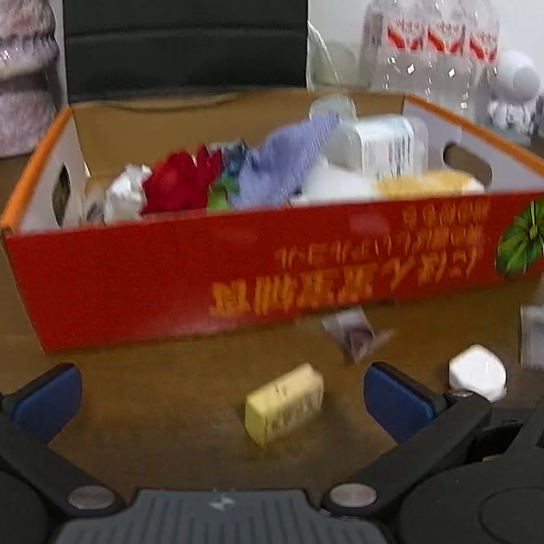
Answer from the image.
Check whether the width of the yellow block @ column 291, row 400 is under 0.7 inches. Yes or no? no
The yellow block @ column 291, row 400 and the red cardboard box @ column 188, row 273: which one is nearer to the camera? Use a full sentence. Comparing the yellow block @ column 291, row 400 and the red cardboard box @ column 188, row 273, the smaller distance from the camera belongs to the yellow block.
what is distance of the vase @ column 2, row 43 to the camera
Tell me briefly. The vase @ column 2, row 43 sits 15.2 inches from the camera.
